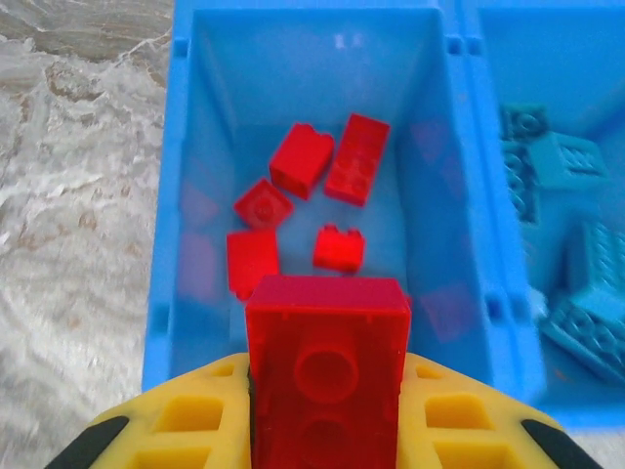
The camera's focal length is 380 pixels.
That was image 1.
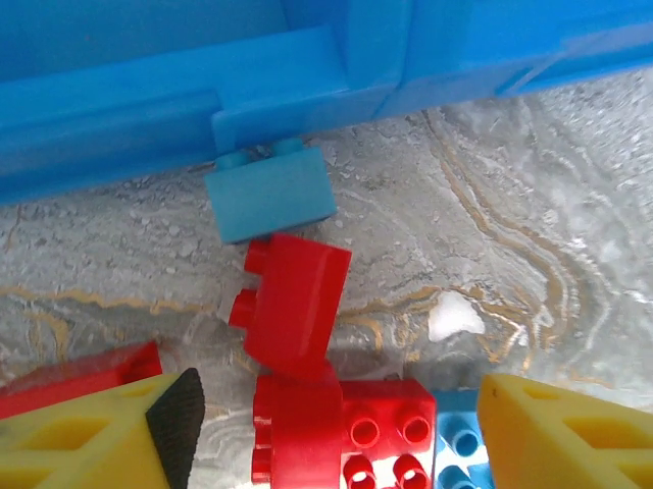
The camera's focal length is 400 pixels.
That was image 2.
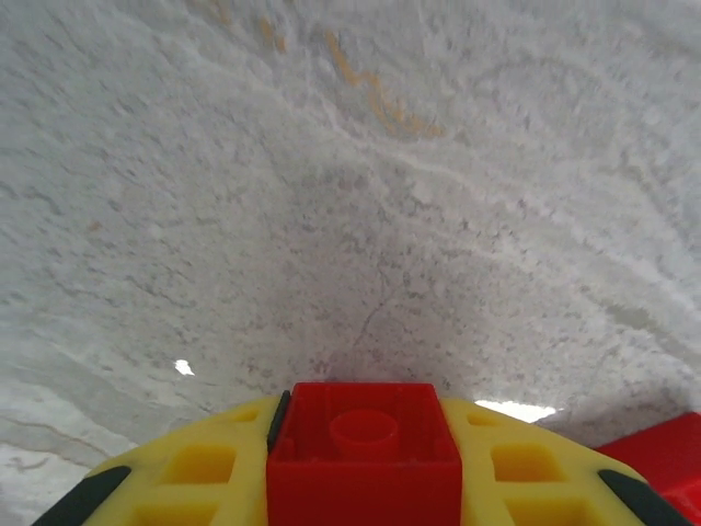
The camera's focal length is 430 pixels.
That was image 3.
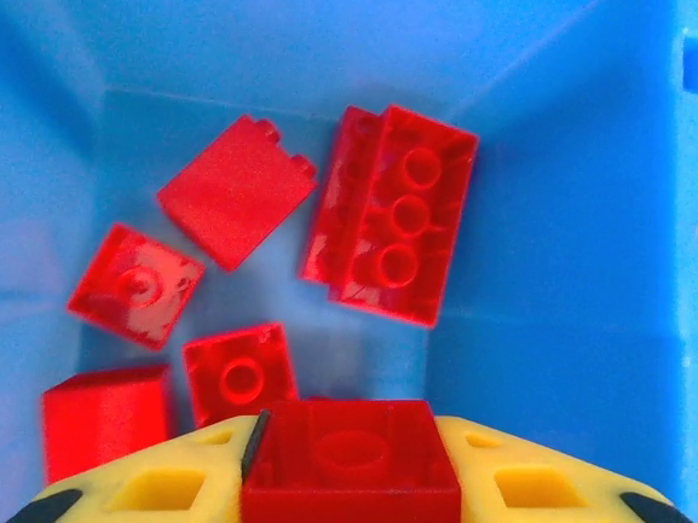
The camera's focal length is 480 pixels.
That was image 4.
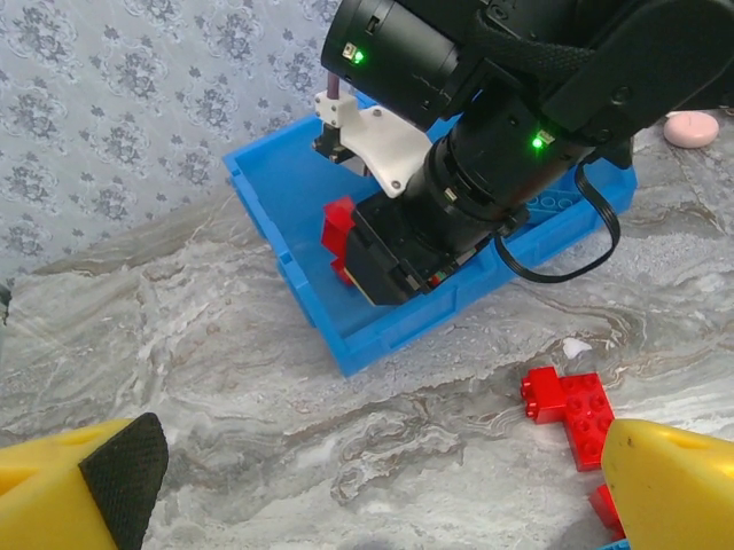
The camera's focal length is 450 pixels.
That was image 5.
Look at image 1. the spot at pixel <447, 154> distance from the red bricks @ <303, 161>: 10.1 centimeters
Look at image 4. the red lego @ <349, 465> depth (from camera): 6.9 centimeters
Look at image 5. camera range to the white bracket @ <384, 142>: 28.3 centimeters
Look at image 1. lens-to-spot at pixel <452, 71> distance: 19.3 centimeters
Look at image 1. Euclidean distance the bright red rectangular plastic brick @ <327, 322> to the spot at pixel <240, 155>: 24.0 centimeters
